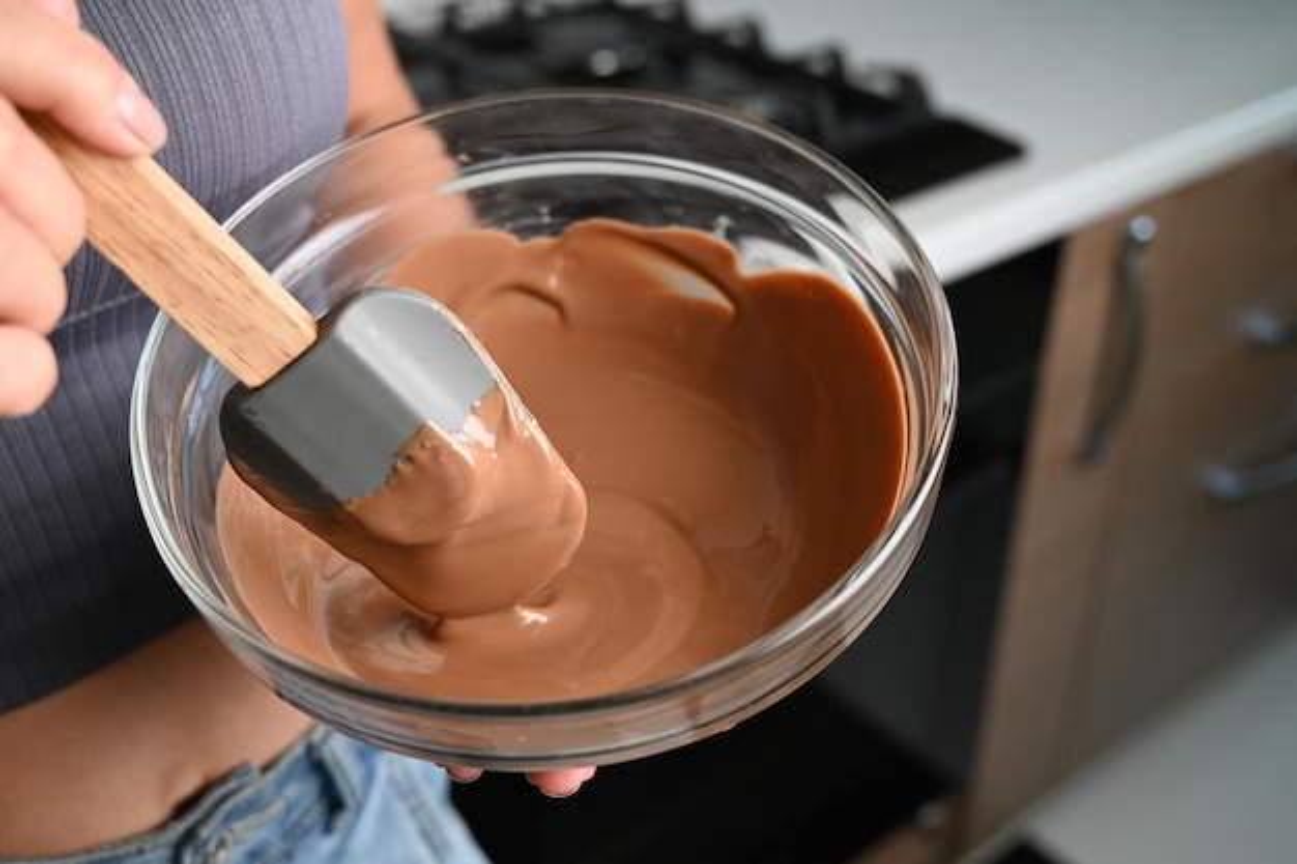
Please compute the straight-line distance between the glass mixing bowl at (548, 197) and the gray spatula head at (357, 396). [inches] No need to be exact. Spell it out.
Seven inches
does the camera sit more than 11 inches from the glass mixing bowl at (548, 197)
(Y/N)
Y
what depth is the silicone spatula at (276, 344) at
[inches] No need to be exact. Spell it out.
Twenty inches
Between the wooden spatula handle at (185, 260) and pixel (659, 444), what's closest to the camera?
The wooden spatula handle at (185, 260)
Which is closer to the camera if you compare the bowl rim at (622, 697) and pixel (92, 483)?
The bowl rim at (622, 697)
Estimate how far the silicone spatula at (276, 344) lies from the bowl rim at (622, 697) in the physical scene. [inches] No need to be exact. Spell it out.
Five inches
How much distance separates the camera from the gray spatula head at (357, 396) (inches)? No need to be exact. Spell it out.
Twenty inches
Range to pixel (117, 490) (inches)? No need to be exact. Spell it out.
Twenty-four inches
